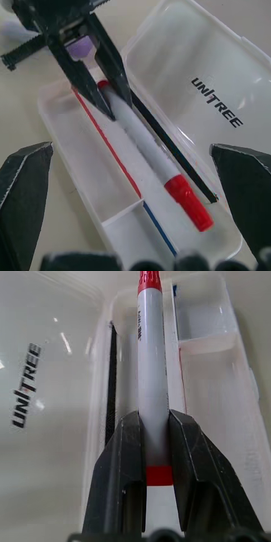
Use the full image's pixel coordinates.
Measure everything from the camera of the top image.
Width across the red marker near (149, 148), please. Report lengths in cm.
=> 1.2 cm
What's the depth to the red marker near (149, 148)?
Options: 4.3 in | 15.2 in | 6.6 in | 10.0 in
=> 6.6 in
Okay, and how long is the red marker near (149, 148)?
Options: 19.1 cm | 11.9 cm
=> 11.9 cm
